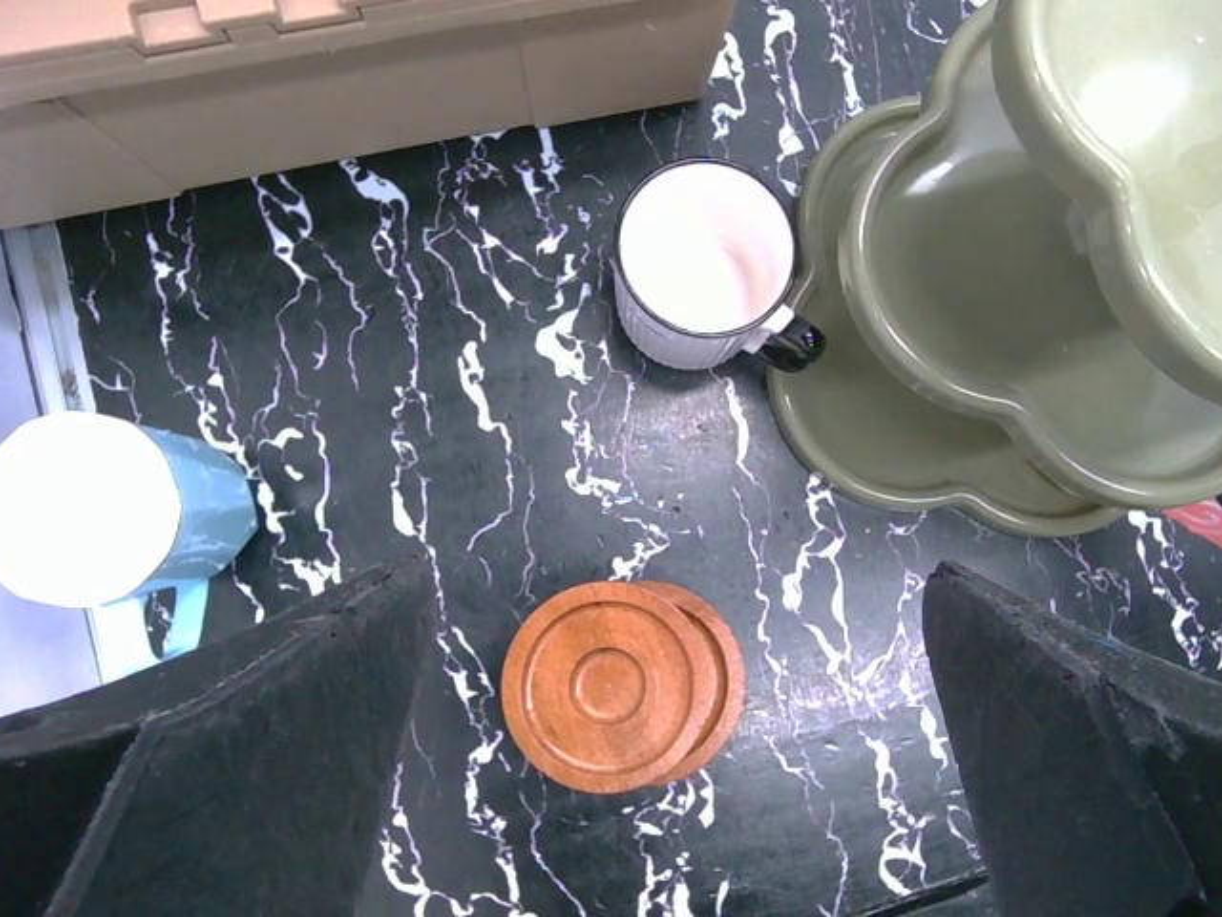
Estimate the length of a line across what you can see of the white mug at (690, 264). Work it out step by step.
Actual size ~ 8.5 cm
Endpoints: (613, 264), (793, 264)
Apparent size = 793 - 613 = 180 px
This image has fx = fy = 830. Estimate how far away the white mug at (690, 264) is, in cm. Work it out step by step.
Depth = focal length * actual size / apparent size = 830 * 8.5 / 180 = 39.2 cm
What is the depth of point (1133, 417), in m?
0.353
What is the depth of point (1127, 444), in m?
0.352
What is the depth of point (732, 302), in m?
0.392
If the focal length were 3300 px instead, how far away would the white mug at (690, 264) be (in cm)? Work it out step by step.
Depth = focal length * actual size / apparent size = 3300 * 8.5 / 180 = 155.8 cm
